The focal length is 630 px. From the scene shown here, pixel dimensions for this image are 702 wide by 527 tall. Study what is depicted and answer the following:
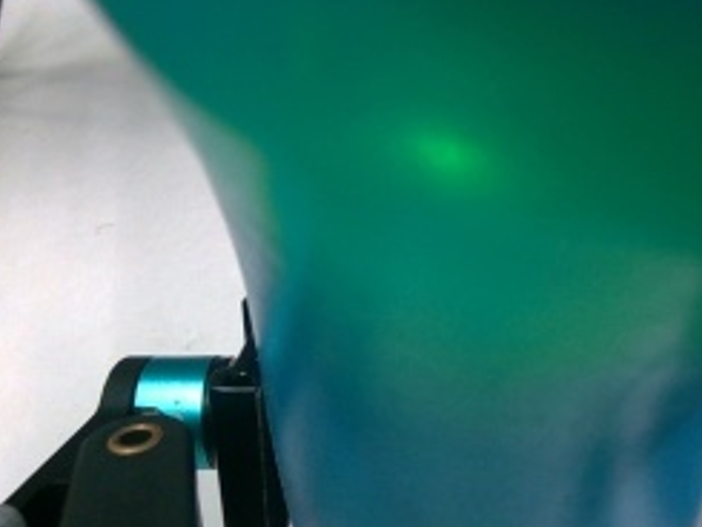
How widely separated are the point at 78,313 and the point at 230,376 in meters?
0.185

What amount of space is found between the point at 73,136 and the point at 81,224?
2.88 inches

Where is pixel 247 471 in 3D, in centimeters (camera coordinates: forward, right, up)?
(8.2, -1.3, -2.7)

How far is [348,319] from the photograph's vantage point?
0.055m

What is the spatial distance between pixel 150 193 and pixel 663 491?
269 mm

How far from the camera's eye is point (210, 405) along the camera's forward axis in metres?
0.081

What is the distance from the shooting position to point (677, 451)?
60 mm

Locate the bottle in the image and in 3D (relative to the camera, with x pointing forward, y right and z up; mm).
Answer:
(494, 262), at (48, 11, 0)

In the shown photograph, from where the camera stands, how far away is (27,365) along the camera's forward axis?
0.228 meters

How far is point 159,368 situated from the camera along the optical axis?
0.285ft

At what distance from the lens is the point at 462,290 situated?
5.0 cm

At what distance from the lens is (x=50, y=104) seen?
1.155 ft

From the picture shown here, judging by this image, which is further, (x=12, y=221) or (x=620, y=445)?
(x=12, y=221)

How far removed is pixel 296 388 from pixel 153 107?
12.31 inches

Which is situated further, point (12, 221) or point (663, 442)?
point (12, 221)

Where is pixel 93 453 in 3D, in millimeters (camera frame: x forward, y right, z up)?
(67, -27, -20)

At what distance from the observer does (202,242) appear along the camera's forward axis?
269 millimetres

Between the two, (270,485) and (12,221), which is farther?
(12,221)
